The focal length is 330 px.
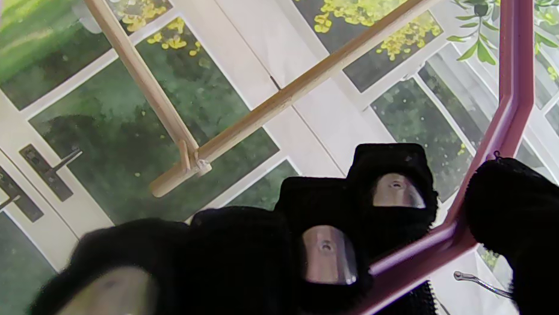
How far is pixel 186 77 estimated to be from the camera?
40.5cm

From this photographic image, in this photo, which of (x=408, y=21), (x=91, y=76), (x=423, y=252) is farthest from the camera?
(x=91, y=76)

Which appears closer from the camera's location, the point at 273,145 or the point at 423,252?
the point at 423,252

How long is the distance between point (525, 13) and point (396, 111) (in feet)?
1.072

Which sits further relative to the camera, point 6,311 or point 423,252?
point 6,311

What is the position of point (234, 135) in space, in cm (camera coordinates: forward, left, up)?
(27.7, 3.7, 1.8)

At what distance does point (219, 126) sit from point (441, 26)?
13.67 inches

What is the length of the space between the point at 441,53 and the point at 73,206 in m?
0.518

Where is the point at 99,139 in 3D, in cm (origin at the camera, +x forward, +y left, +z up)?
(40.5, 20.9, 2.1)

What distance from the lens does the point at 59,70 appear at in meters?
0.400

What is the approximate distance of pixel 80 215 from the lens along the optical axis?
1.337ft

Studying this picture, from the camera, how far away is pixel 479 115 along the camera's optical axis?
1.458 feet

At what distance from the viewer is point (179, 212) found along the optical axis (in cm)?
41.1

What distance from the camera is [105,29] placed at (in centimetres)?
28.6

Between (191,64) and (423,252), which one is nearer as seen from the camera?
(423,252)

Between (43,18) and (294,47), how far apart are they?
0.290 metres

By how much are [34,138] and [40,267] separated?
0.152 meters

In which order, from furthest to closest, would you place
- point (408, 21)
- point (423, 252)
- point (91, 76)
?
point (91, 76), point (408, 21), point (423, 252)

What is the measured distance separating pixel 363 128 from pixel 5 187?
0.428m

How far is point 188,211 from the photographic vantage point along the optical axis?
0.411m

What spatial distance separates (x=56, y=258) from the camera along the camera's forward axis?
40.9 cm

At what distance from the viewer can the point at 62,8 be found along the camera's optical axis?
0.399 metres

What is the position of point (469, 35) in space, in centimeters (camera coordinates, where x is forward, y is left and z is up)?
(46.4, -28.3, 18.2)
